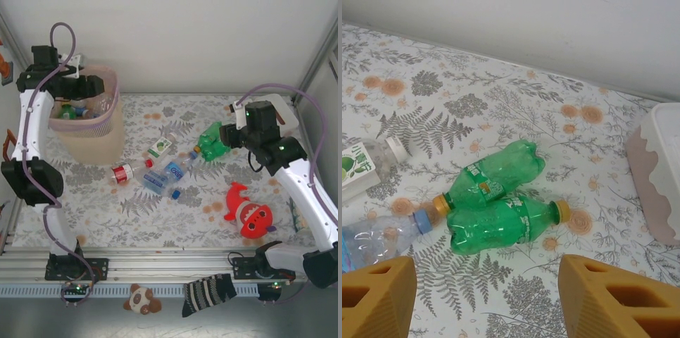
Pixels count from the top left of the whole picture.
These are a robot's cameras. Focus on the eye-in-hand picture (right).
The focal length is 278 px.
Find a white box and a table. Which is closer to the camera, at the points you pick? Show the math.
White box: pixel (675, 169), depth: about 34.9 cm
Table: pixel (492, 98), depth: about 49.7 cm
Comparison: 34.9 < 49.7
Answer: white box
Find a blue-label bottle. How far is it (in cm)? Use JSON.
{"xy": [351, 250], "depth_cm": 32.3}
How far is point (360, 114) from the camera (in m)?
0.47
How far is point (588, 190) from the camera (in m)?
0.42
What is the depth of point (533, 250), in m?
0.38
